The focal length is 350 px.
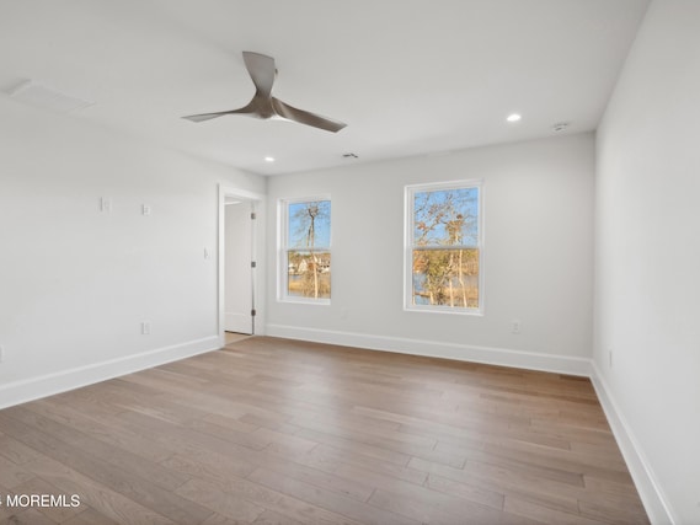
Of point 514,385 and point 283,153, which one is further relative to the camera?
point 283,153

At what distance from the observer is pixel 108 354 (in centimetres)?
350

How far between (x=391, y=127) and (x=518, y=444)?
9.21 feet

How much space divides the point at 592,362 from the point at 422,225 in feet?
7.48

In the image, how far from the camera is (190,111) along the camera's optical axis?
9.99 feet

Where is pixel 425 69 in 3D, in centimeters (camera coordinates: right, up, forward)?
(50, 129, 237)

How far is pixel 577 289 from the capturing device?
359cm

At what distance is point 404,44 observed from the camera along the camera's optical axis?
2.10 meters

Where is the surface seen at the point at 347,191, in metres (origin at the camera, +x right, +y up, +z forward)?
(-0.03, 0.97, 4.82)

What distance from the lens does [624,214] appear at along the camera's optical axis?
88.7 inches

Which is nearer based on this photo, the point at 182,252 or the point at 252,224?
the point at 182,252

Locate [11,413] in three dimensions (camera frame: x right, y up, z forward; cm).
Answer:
(-254, -114, 267)

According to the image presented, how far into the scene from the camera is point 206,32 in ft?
6.49

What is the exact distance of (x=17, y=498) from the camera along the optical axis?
173 centimetres

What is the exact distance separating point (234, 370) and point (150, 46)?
2.94 meters

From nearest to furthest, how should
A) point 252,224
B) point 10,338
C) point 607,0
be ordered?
point 607,0 < point 10,338 < point 252,224

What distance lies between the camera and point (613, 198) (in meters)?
2.60

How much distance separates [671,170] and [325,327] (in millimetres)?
4130

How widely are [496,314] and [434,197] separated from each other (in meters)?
1.57

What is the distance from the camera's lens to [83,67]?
2.36 m

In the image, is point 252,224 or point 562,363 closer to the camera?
point 562,363

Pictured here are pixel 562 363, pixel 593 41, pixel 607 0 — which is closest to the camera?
pixel 607 0

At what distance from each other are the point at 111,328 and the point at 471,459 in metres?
3.44
